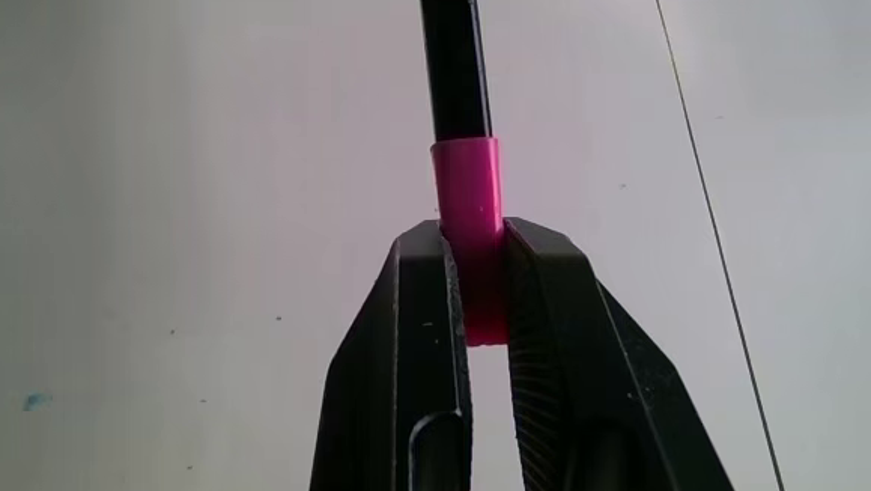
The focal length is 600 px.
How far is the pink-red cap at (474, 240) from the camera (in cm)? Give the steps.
Physical size ≈ 3.2 cm
Edges: (464, 139), (486, 344)
Size in the image = sqrt((486 - 464)^2 + (344 - 139)^2) = 206 px
Depth = focal length * physical size / size in the image = 600 * 3.2 / 206 = 9.3 cm
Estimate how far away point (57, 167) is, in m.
0.144
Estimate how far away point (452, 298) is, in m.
0.073
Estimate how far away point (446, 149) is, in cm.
9.5
